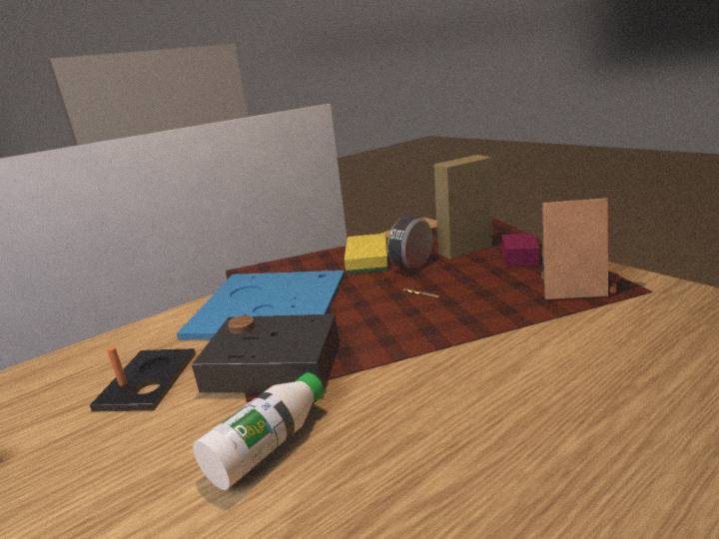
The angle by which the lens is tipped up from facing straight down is 67°.
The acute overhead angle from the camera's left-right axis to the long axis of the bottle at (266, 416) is 52°.
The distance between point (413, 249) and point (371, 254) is 7.3 centimetres.
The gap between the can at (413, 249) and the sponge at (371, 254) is 0.9 centimetres.
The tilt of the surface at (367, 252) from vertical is 89°.
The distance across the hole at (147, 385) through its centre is 3.0 centimetres.
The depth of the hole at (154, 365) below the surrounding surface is 0.4 centimetres.
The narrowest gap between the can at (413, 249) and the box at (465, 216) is 2.1 centimetres.
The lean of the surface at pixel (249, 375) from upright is 0°.
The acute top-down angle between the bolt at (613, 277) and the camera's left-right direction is 61°.
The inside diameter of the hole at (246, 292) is 5.1 centimetres.
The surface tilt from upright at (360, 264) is 1°.
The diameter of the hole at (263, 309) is 3.1 centimetres.
